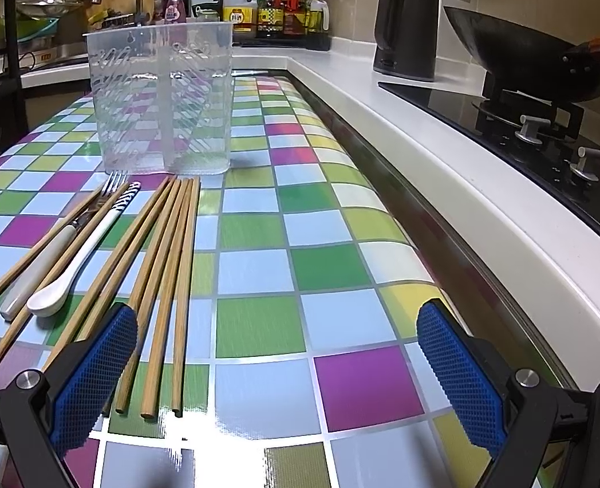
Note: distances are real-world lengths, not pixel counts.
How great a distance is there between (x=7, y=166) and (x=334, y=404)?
444 mm

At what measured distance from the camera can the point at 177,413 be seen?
145 millimetres

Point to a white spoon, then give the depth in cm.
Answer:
[70, 276], 19.6 cm

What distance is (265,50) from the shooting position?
1027 millimetres

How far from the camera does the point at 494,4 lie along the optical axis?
0.738 m

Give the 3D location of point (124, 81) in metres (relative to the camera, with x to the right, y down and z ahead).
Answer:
(-0.168, -0.154, 0.281)

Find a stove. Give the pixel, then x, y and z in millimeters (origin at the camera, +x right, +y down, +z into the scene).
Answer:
[557,144], at (367, -127, 383)

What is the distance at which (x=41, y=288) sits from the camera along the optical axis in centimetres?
18.2

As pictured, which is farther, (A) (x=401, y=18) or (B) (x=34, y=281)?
(A) (x=401, y=18)

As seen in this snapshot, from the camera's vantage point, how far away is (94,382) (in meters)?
0.077

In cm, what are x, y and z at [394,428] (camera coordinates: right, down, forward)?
(4.5, 8.7, 14.5)

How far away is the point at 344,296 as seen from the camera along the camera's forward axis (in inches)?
8.52

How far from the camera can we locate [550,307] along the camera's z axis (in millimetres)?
166

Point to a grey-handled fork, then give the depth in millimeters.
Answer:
(34,269), 189 millimeters

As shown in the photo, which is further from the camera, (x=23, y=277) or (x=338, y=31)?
(x=338, y=31)

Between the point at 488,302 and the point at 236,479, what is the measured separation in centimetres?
21.2

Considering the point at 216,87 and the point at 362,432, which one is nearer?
the point at 362,432

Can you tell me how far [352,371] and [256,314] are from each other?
2.54 inches

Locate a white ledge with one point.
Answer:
(477, 201)

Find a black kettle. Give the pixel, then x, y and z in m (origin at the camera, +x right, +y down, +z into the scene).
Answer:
(405,30), at (0.245, -0.467, 0.653)

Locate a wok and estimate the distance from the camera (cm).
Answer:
(534, 52), 33.6 cm

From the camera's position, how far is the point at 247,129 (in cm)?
46.2

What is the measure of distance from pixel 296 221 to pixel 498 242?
0.157m
